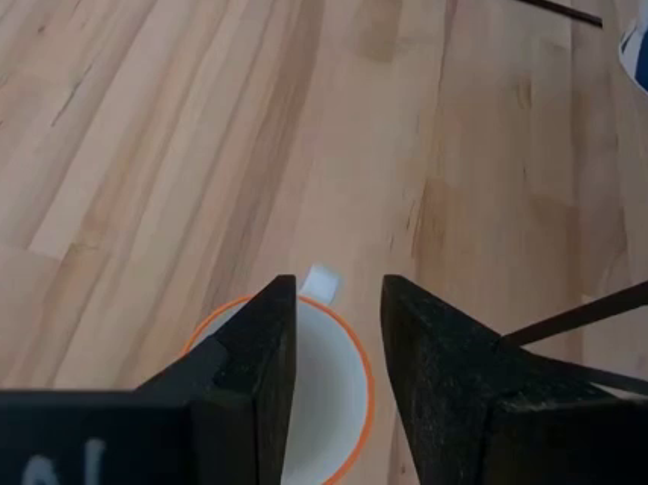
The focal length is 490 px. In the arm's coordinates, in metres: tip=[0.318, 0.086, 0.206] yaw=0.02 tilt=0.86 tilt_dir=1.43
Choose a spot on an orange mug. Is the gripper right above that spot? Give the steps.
Orange mug: pixel (322, 393)
Going straight down, the gripper lands at: (254, 418)
Error right in the picture ~ 0.021 m
Error up in the picture ~ 0.000 m
Picture right, in the arm's axes = (cos(yaw), sin(yaw)) = (cos(0.02), sin(0.02)) = (1.000, 0.020)
Picture up, in the arm's axes = (-sin(yaw), cos(yaw)) = (-0.020, 1.000)
Move = error right * picture right + error up * picture up = 0.021 * (1.000, 0.020) + 0.000 * (-0.020, 1.000) = (0.021, 0.000) m
Goal = tip + move = (0.318, 0.086) + (0.021, 0.000) = (0.339, 0.086) m
Length of the move = sqrt(0.021**2 + 0.000**2) = 0.021 m
Lined up (within 0.02 m)? 0.021 >= 0.02, so no
